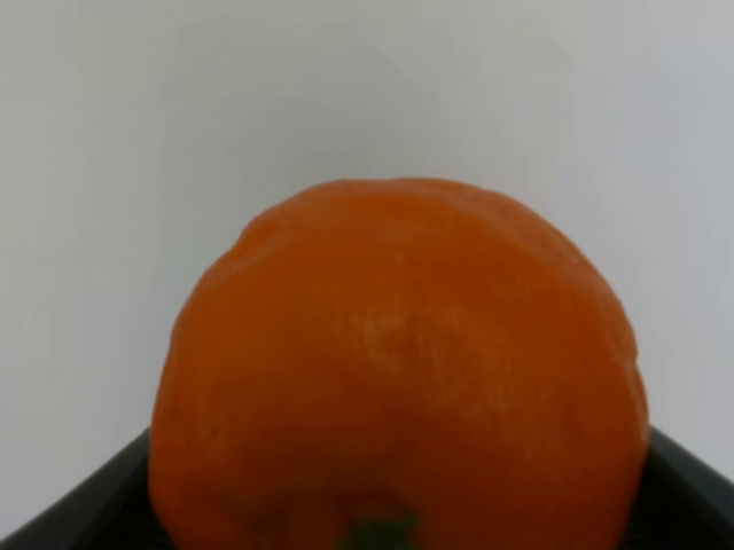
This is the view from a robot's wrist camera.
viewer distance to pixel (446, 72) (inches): 6.7
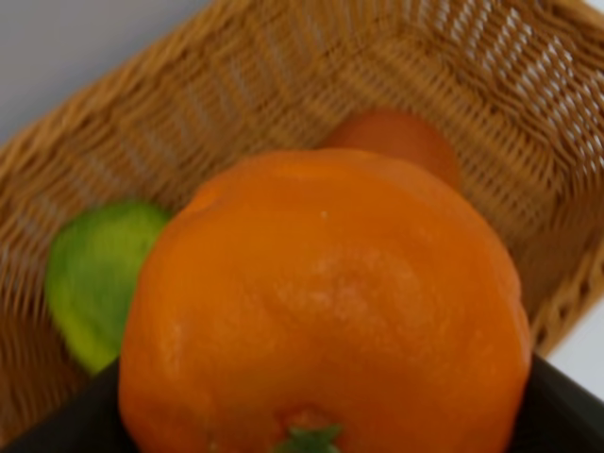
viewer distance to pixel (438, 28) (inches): 12.4
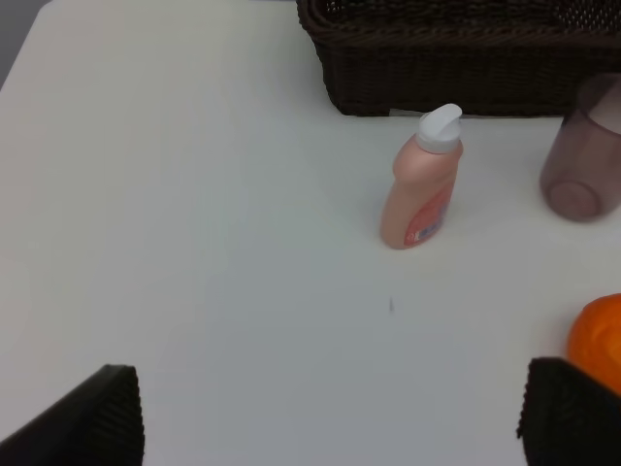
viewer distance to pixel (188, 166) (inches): 20.4
